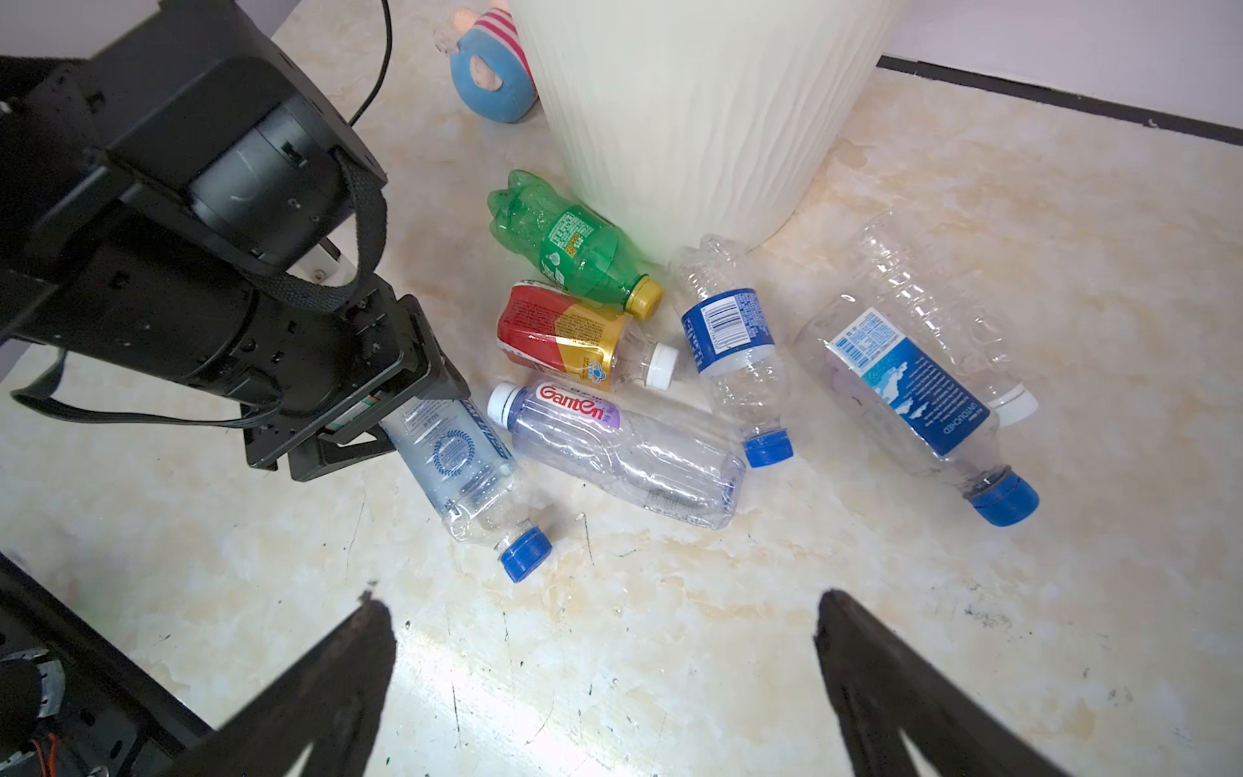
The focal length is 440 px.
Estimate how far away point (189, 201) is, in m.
0.14
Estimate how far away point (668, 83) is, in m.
0.21
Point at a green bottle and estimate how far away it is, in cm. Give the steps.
Position in the image: (571, 244)
Opposite edges: (492, 192), (657, 303)
Apparent size = √((657 - 492)² + (303 - 192)²) = 199 px
Actual size ≈ 15.9 cm
Depth = focal length · actual size / apparent size = 440 · 15.9 / 199 = 35.2 cm
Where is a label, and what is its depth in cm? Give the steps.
Position in the image: (939, 408)
Opposite edges: (886, 403), (930, 358)
Apparent size = √((930 - 886)² + (403 - 358)²) = 63 px
Actual size ≈ 4.0 cm
Depth = focal length · actual size / apparent size = 440 · 4.0 / 63 = 27.9 cm
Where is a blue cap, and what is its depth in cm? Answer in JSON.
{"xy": [528, 551], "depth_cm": 28.3}
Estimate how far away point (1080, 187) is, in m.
0.36
